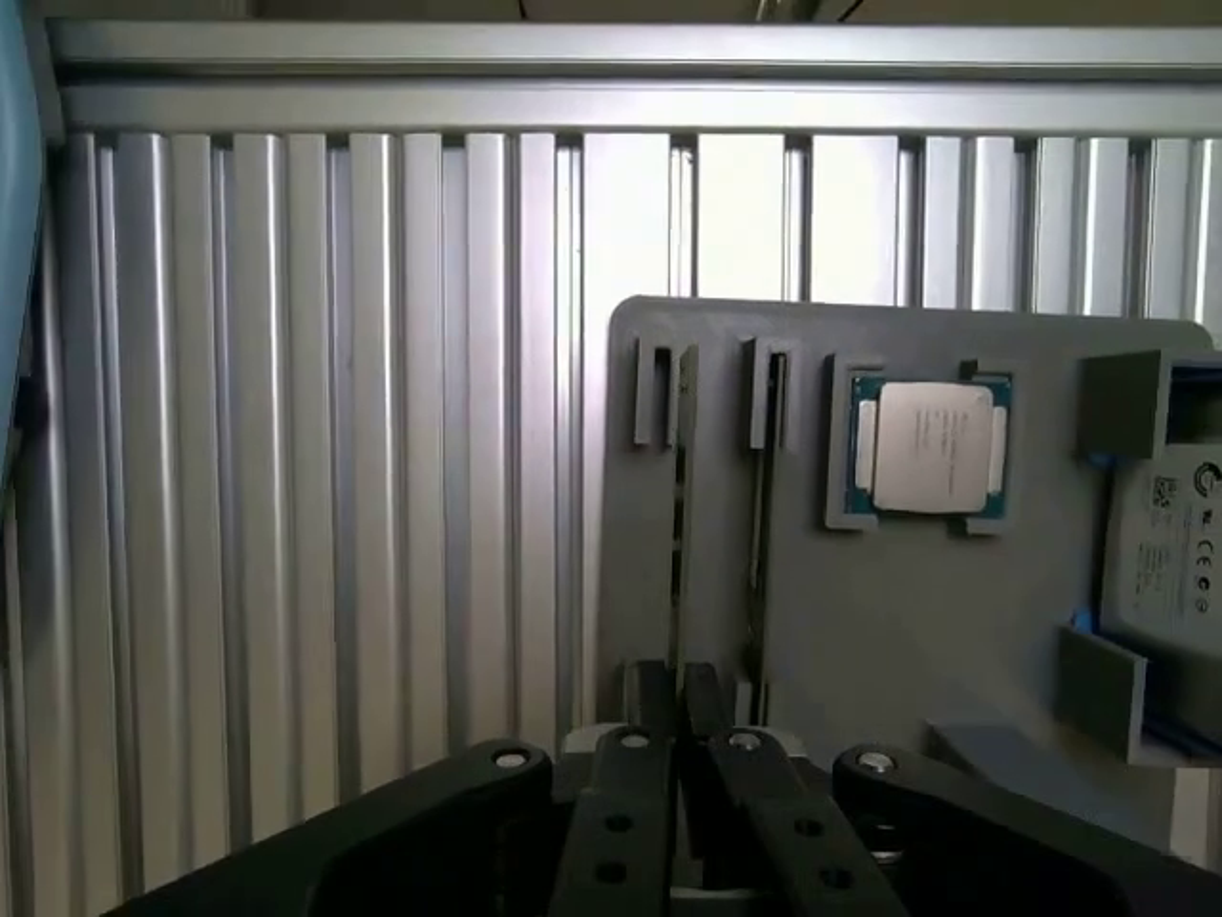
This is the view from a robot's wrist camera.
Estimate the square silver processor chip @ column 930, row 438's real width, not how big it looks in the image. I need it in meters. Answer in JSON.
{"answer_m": 0.040}
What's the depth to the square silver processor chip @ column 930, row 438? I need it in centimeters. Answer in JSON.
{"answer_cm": 23.9}
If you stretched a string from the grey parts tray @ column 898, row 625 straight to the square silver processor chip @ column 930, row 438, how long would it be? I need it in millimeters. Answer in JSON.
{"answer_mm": 66}
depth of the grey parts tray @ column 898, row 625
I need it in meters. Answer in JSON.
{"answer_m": 0.256}
